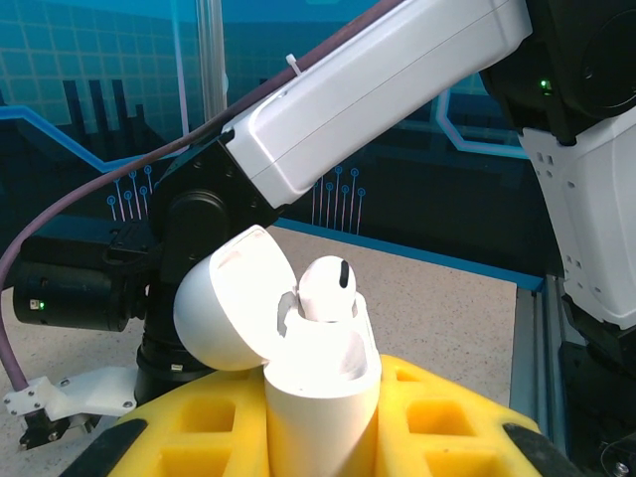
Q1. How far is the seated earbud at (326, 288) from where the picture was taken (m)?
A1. 0.094 meters

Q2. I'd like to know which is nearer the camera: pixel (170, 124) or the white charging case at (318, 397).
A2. the white charging case at (318, 397)

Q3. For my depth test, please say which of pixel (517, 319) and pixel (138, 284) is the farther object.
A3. pixel (517, 319)

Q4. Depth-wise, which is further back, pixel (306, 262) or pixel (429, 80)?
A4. pixel (306, 262)

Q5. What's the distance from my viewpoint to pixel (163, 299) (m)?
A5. 0.248 meters

